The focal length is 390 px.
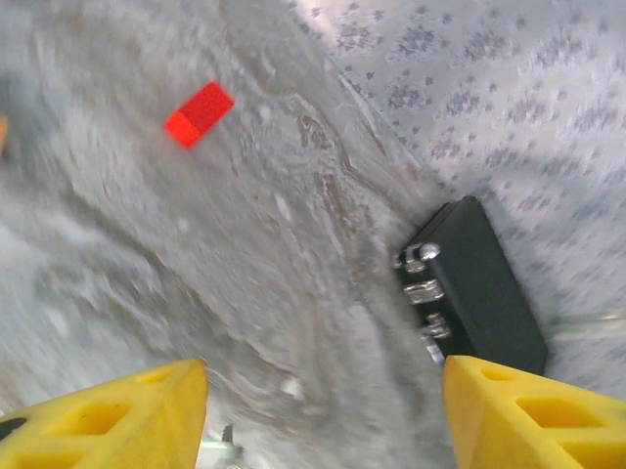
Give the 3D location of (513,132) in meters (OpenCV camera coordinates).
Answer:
(0.292, -0.154, 0.570)

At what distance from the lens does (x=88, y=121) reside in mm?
300

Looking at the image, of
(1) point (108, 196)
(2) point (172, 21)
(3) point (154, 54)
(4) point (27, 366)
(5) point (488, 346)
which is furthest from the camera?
(5) point (488, 346)

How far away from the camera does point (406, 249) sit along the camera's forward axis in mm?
483

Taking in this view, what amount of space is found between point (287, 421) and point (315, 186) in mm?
251

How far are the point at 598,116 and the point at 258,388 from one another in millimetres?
556

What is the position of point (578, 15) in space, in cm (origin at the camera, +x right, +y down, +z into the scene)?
(30.1, -25.4, 43.8)

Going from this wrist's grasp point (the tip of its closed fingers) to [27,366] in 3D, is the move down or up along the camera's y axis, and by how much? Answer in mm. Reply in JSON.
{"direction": "down", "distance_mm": 47}

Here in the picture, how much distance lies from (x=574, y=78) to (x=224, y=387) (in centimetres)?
55.2

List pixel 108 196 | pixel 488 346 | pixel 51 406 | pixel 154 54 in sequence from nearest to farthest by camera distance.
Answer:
pixel 51 406, pixel 108 196, pixel 154 54, pixel 488 346

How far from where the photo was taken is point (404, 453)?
42.9 centimetres

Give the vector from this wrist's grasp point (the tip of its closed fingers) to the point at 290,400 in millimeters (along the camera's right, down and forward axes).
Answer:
(-27, 117, 258)

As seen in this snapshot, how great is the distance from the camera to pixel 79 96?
0.301 metres

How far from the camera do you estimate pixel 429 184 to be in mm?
632

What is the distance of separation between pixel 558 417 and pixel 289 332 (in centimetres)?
31.4

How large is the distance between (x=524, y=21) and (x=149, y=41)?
1.402ft

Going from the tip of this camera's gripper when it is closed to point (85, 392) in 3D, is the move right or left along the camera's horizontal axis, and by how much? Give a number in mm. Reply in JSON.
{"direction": "left", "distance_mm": 46}

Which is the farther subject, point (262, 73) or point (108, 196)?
point (262, 73)

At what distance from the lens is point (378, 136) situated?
1.864ft

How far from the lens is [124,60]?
0.334 metres

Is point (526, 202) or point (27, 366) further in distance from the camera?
point (526, 202)

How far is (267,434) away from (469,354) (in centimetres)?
27.3

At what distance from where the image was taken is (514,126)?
0.563m

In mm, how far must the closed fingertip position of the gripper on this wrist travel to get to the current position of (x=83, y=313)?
237

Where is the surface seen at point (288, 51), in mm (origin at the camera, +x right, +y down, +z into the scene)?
(-38, -234, 485)

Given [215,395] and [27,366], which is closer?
[27,366]

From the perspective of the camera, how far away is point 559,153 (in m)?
0.574
